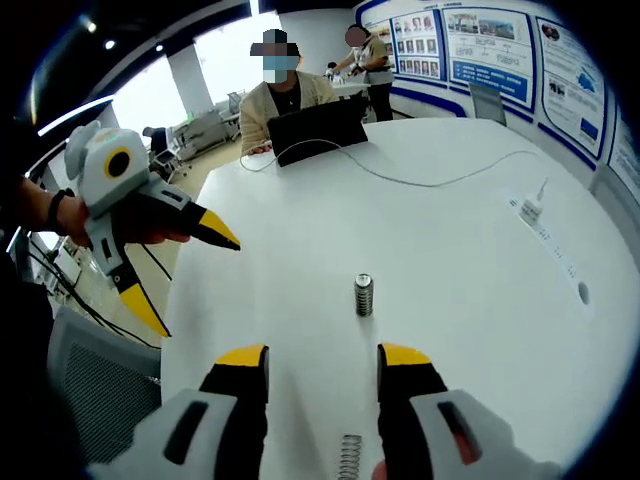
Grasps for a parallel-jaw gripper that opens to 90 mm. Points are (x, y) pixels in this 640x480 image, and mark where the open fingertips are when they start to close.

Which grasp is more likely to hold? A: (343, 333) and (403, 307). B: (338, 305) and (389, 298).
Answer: B

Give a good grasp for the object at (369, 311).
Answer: [[336, 283], [394, 314]]

